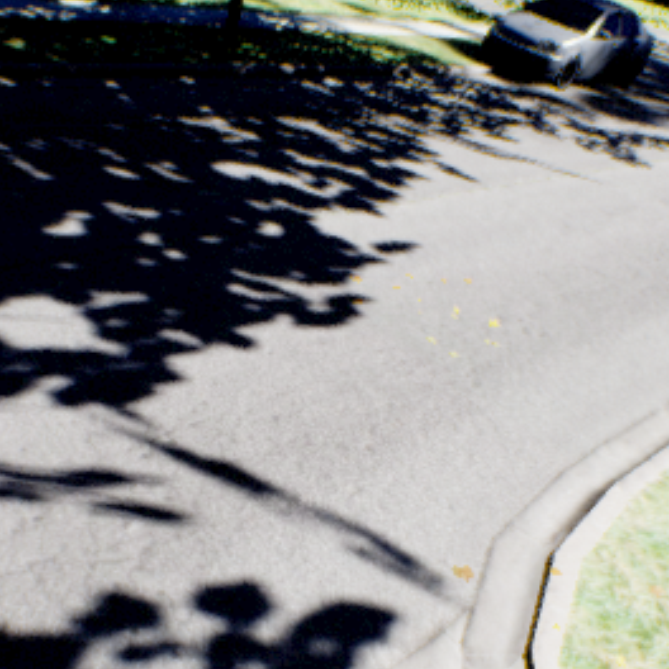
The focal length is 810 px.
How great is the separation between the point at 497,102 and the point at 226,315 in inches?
432

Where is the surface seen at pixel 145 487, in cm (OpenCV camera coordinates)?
(-114, 94, 477)

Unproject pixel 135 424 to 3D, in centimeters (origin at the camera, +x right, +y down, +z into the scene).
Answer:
(-131, 61, 526)

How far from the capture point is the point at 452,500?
5.43 metres

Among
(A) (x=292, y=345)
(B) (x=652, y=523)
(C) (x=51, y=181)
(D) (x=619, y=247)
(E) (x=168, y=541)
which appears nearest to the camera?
(E) (x=168, y=541)

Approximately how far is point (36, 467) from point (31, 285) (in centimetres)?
218

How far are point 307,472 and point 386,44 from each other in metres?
14.1

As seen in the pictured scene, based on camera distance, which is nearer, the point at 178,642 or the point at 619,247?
the point at 178,642

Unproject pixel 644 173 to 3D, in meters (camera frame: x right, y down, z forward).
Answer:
(5.17, -2.58, 14.39)

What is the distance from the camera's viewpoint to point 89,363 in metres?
5.71

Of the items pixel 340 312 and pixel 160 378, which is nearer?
pixel 160 378

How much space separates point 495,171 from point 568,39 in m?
7.24

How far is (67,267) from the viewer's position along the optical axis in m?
6.81

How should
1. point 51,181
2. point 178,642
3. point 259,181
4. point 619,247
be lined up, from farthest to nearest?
point 619,247, point 259,181, point 51,181, point 178,642

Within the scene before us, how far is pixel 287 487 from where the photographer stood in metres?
5.10

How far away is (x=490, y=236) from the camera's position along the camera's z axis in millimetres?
9969

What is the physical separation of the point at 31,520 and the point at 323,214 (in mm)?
5671

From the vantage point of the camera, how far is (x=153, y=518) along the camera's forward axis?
457 cm

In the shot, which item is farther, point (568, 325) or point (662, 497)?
point (568, 325)

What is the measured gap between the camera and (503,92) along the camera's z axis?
56.0 ft

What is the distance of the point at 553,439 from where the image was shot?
21.3ft

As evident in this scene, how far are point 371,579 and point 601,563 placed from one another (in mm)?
1592

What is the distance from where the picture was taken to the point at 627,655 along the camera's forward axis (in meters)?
4.48
